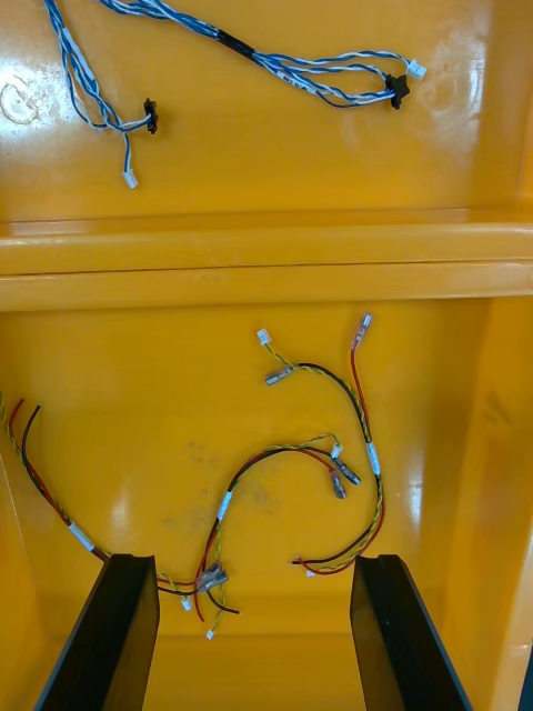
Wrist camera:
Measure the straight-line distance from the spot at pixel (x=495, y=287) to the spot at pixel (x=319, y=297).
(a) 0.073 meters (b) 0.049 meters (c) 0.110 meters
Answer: (a)
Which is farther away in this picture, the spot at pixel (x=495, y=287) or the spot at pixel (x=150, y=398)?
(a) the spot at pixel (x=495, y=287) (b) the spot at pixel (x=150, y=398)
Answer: (b)
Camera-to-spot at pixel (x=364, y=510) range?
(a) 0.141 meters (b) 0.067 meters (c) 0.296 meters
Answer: (c)
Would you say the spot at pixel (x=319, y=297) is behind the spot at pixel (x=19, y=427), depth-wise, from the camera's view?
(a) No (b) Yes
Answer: (a)
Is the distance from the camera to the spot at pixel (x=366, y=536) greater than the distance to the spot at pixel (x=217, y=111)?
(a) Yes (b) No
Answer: (a)
